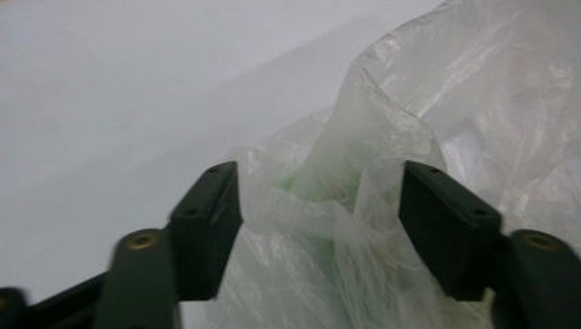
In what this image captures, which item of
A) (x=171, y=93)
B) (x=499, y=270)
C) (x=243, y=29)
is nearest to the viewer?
(x=499, y=270)

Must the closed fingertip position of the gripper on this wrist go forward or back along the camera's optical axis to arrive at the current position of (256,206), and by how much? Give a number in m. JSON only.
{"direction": "forward", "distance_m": 0.091}

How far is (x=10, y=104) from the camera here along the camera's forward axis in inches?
7.94

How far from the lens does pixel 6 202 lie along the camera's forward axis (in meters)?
0.181

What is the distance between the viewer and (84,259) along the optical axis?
0.584 ft

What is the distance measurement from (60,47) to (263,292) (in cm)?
23.4

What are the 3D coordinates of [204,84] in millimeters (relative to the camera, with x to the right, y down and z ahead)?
(-68, -63, 234)

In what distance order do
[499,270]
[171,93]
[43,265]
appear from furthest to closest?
[171,93] → [43,265] → [499,270]

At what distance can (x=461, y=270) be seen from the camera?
0.237ft

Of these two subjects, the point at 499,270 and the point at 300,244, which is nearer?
the point at 499,270

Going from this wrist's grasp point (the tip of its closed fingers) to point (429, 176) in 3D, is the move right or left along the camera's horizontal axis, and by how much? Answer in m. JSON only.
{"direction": "right", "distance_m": 0.032}

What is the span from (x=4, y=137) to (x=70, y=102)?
1.73 inches

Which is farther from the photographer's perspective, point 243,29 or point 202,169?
point 243,29

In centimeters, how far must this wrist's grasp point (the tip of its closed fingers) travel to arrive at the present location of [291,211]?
9.0

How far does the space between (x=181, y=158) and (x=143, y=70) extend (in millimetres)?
79

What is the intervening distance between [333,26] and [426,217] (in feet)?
0.801

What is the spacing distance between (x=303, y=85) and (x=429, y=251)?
0.192 metres

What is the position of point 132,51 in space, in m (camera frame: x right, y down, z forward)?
(-0.125, -0.089, 0.232)

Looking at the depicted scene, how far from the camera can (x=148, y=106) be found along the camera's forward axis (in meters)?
0.219

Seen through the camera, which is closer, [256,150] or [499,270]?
[499,270]

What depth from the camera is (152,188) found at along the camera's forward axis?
19.9cm

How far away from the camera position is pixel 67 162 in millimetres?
195

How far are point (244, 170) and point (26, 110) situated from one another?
6.06 inches

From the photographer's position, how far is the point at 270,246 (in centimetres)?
19.8

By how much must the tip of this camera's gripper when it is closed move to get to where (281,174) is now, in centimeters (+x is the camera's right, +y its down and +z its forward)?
(-1.6, 0.0, 10.5)

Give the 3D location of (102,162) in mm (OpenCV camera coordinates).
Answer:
(-127, -2, 199)

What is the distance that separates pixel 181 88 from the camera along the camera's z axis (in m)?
0.229
